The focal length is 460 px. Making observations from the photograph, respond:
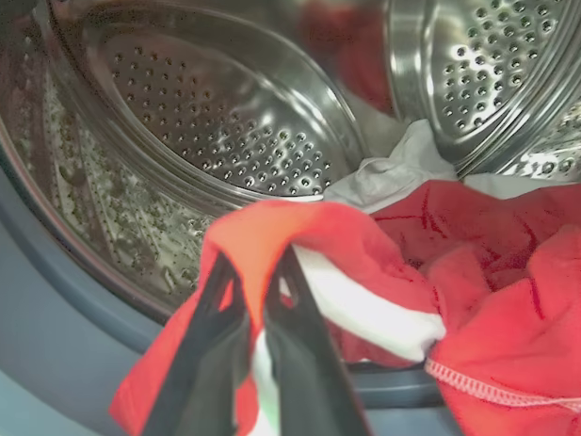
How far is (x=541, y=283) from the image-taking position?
20.0 cm

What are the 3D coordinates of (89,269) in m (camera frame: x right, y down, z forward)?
(-0.103, 0.027, 0.228)

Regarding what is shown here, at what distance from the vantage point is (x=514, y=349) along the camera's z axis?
198 mm

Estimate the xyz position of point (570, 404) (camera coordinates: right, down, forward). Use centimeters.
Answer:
(10.8, 7.2, 18.2)

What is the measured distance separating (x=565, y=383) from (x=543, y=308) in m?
0.030

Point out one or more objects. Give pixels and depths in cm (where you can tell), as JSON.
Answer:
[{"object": "drum", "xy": [236, 81]}, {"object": "red garment", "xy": [528, 317], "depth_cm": 20.0}]

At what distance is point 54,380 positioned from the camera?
16.9 cm

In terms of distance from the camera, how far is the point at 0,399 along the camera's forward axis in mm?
150

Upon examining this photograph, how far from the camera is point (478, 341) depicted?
0.198 m

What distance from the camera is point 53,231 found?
218 mm

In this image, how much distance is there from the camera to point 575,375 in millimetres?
184

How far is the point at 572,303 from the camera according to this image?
0.633ft
